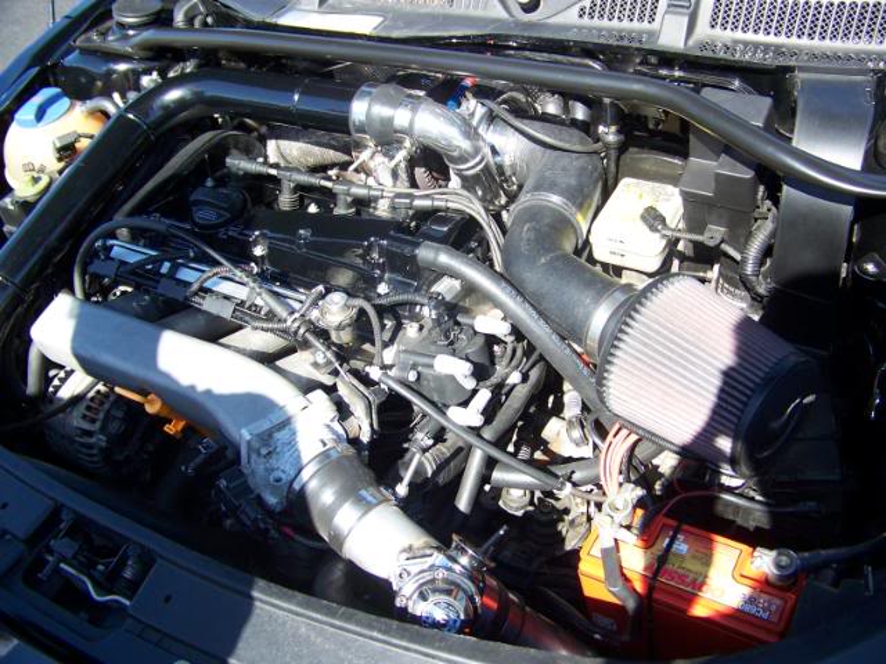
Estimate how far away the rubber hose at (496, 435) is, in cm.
106.8
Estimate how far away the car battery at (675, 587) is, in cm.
87.9
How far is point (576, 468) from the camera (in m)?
0.962
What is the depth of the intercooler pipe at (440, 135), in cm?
120.0
